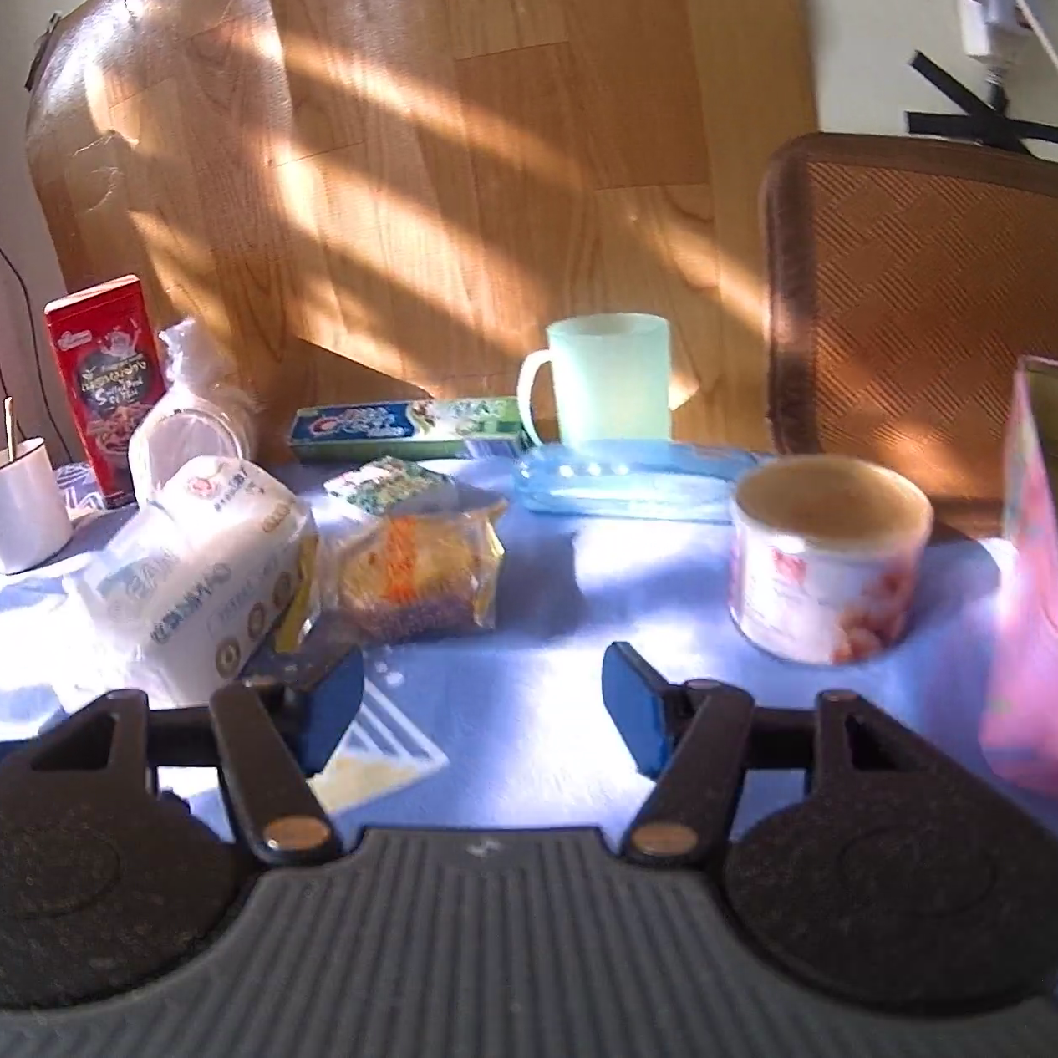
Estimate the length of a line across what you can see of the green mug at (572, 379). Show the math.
True size ≈ 9.8 cm
Edge pixels: (517, 381), (669, 377)
Size in the image = √((669 - 517)² + (381 - 377)²) = 152 px
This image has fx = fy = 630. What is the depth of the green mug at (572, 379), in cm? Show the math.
Depth = focal length × true size / size in the image = 630 × 9.8 / 152 = 40.6 cm
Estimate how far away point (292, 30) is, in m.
0.402
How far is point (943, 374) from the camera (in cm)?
36.5
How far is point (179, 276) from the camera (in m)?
0.547
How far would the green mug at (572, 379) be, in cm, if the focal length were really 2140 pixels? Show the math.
Depth = focal length × true size / size in the image = 2140 × 9.8 / 152 = 138.0 cm
